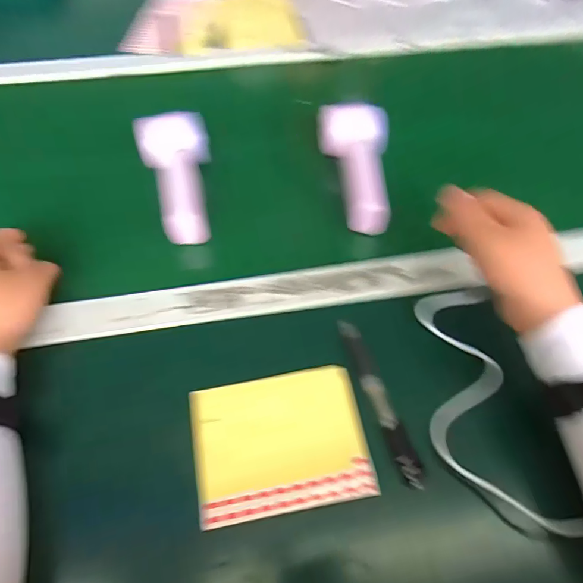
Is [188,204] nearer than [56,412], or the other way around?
[56,412]

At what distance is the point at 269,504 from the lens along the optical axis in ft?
0.995

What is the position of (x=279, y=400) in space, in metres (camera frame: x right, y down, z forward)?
(-0.010, 0.087, 0.344)

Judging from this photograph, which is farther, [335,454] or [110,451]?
[110,451]

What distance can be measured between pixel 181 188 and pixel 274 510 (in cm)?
30.5

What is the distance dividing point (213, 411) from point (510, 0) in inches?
32.34

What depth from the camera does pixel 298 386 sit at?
0.350 metres

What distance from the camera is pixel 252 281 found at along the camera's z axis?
0.414m

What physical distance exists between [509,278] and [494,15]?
25.74 inches

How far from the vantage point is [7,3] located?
888mm

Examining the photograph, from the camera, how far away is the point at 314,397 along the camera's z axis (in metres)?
0.344

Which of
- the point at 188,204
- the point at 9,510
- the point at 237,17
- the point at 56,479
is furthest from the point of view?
the point at 237,17

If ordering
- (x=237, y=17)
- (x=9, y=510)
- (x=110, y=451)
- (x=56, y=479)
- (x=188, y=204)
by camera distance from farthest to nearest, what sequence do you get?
(x=237, y=17) → (x=188, y=204) → (x=110, y=451) → (x=56, y=479) → (x=9, y=510)

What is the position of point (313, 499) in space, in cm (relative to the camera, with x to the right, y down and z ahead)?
(1.6, 14.7, 30.5)

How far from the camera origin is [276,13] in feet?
2.333

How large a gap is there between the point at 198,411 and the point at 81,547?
0.143 m

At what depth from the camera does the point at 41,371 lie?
1.162 feet

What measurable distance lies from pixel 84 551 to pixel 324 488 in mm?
201

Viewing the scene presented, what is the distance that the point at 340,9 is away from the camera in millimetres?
734

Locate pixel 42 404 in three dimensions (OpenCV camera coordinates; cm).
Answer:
(-20.1, 9.1, 35.0)

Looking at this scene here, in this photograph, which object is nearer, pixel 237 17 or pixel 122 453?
pixel 122 453

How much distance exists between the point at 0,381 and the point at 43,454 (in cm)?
6.9

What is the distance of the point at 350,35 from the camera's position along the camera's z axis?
0.719 m
